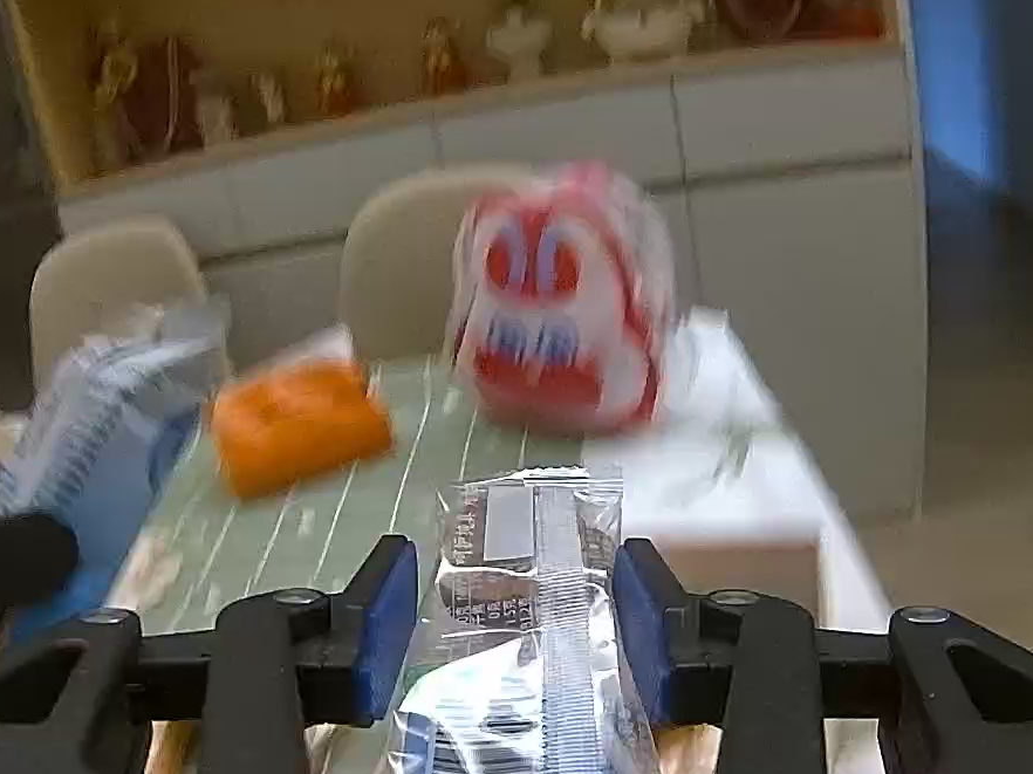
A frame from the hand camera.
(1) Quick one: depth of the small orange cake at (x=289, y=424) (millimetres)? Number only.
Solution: 731
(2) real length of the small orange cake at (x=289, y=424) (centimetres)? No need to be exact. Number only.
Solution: 14
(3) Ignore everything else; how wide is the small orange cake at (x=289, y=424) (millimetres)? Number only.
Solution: 98
